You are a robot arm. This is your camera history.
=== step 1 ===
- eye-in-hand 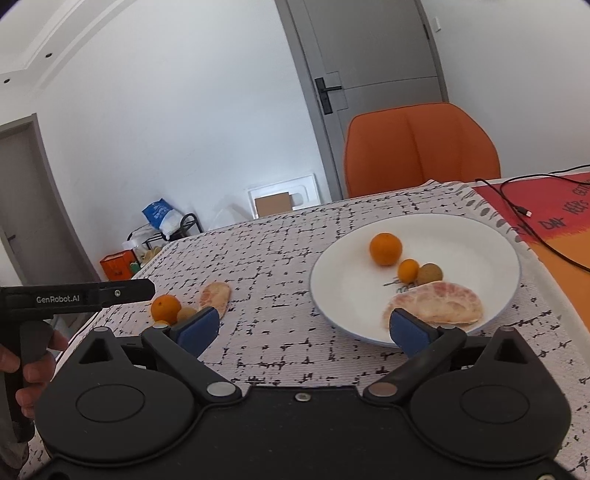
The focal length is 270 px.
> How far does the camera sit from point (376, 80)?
140.3 centimetres
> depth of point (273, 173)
177.2 centimetres
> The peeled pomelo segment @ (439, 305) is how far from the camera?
20.6 centimetres
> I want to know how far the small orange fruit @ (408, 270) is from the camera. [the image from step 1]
26.1 centimetres
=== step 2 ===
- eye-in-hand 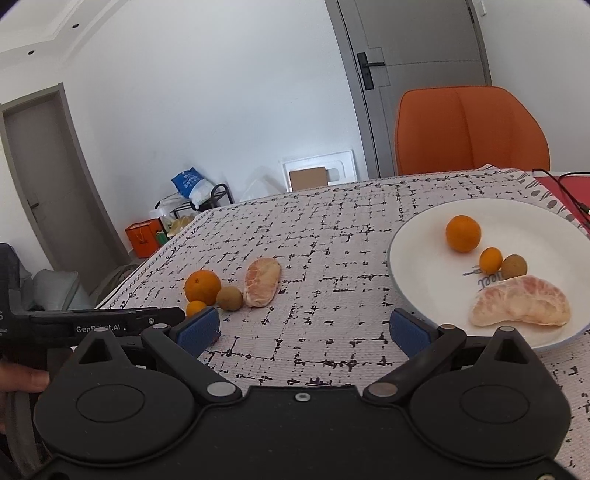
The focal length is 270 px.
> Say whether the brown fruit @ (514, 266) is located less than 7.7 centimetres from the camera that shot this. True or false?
False
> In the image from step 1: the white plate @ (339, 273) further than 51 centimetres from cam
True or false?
False
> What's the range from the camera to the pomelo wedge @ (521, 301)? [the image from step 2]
15.4 centimetres
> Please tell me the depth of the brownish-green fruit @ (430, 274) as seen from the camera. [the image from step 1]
23.8 centimetres
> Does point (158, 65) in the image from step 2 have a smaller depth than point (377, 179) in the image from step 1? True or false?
False
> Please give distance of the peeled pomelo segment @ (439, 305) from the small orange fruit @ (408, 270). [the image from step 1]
6.1 centimetres
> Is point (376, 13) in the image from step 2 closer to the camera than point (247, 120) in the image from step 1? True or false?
True
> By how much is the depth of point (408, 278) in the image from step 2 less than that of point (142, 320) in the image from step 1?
13.3 centimetres
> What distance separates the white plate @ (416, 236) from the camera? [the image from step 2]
25.4 centimetres
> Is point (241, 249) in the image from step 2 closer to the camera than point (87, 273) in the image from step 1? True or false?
True
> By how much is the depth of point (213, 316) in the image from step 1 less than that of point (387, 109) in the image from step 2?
131.4 centimetres
